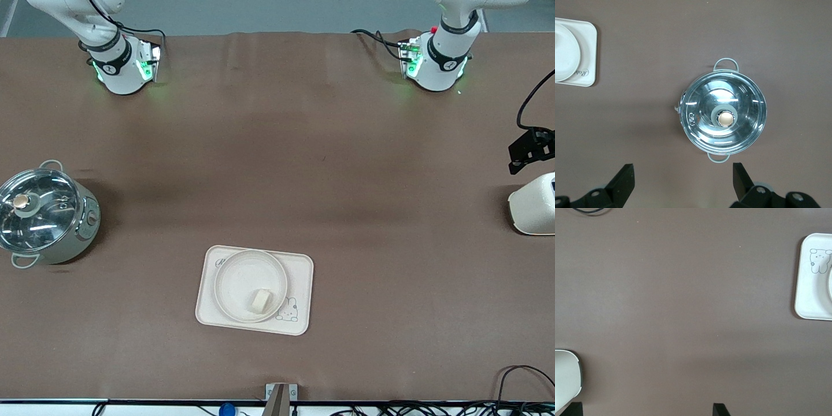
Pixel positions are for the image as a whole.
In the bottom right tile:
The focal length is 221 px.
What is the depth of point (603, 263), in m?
0.581
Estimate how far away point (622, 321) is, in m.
0.592
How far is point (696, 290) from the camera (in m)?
0.586
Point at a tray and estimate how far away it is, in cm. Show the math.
Pixel: (810, 288)
Edges: (817, 319), (823, 233)
Size in pixels = sqrt((823 - 817)^2 + (319 - 233)^2) = 86 px
Physical size ≈ 22.3 cm
Distance = focal length * physical size / size in pixels = 221 * 22.3 / 86 = 57.3 cm
